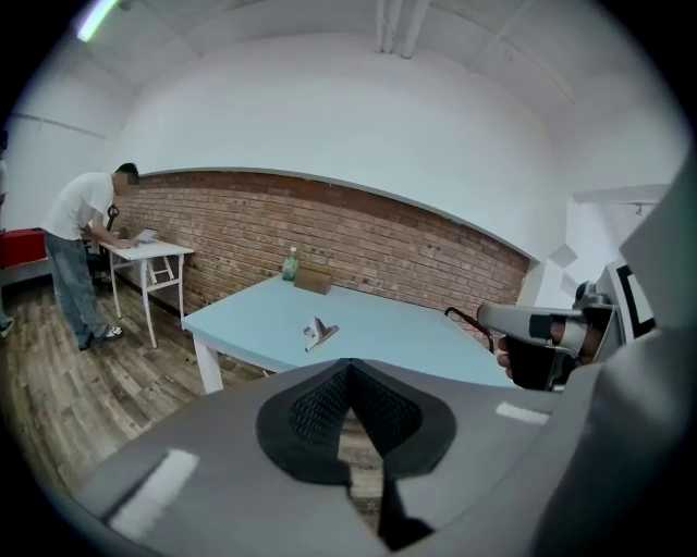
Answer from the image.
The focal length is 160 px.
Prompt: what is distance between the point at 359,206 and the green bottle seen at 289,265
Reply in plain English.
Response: Roughly 59.0 cm in a straight line.

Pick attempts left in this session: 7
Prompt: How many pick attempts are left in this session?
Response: 7 pick attempts

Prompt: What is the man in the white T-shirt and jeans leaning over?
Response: He is leaning over a white table.

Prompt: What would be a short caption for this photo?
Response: Gripper's view of a room with a brick wall

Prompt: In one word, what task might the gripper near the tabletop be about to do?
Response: Grasping

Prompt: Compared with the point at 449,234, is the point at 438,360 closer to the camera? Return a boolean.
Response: True

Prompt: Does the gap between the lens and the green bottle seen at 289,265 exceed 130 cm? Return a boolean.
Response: False

